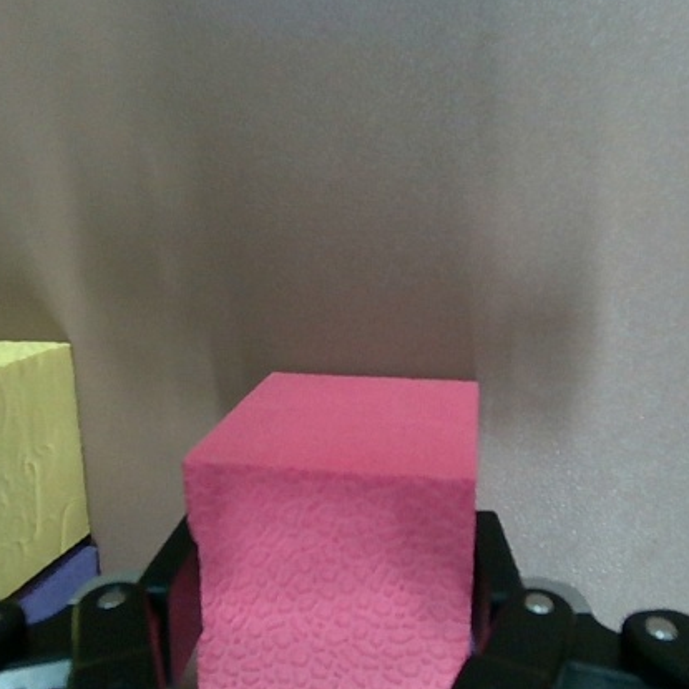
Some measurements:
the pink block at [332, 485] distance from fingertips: 4.8 cm.
